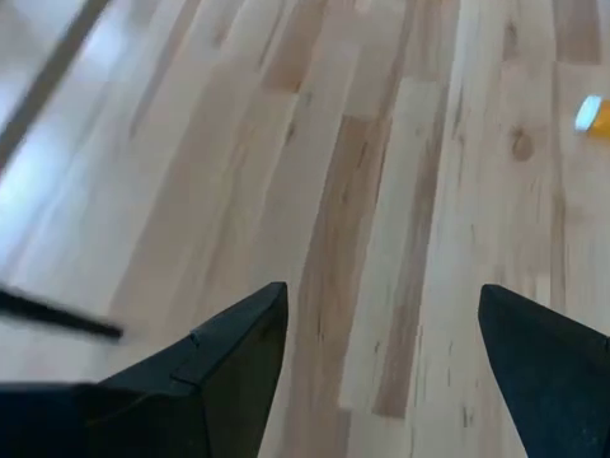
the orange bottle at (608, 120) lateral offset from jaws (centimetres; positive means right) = 19.5
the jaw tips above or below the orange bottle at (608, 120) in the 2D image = below
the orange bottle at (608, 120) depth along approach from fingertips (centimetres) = 24.8
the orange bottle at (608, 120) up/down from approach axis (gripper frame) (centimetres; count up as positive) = 2.8
